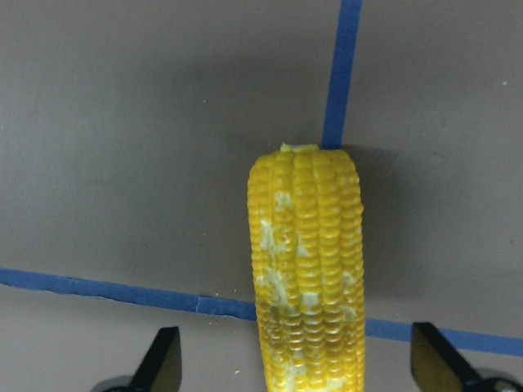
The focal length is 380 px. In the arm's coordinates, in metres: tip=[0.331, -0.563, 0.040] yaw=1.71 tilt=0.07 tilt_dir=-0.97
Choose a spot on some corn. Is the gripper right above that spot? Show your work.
Corn: pixel (304, 202)
Spot straight below the gripper: (293, 332)
Offset right in the image ≈ 0.004 m
Offset up in the image ≈ 0.057 m
Image right, in the arm's axes = (cos(yaw), sin(yaw)) = (cos(1.71), sin(1.71)) = (-0.139, 0.990)
Image up, in the arm's axes = (-sin(yaw), cos(yaw)) = (-0.990, -0.139)
Move = offset right × image right + offset up × image up = 0.004 × (-0.139, 0.990) + 0.057 × (-0.990, -0.139) = (-0.057, -0.004) m
Goal = tip + move = (0.331, -0.563) + (-0.057, -0.004) = (0.274, -0.567) m
Distance to move = √((-0.057)² + (-0.004)²) = 0.057 m
Lined up (within 0.02 m)? 0.057 ≥ 0.02, so no
